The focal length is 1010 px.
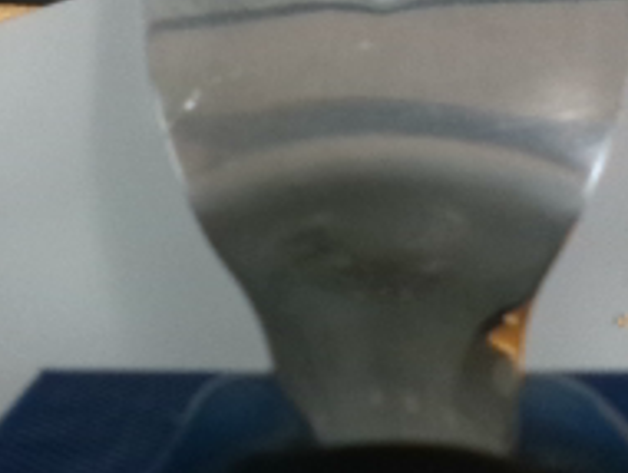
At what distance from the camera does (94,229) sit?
0.477ft

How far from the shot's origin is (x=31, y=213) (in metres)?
0.147

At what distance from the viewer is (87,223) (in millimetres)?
146

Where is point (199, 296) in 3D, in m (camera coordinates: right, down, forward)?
(-0.016, 0.008, 0.141)

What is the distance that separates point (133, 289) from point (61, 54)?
40 millimetres

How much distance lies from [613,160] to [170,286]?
6.5 cm

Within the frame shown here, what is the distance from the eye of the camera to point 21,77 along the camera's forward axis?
0.506 feet

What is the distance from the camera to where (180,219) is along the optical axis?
144mm

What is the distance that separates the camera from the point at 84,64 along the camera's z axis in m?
0.155

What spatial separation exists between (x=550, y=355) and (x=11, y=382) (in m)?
0.074

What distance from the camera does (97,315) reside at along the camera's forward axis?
141mm

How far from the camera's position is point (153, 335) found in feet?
0.459

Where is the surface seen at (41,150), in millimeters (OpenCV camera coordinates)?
(-41, -13, 150)

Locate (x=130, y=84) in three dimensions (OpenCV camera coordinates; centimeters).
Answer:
(-2.8, -2.3, 15.3)

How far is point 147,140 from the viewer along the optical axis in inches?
5.89
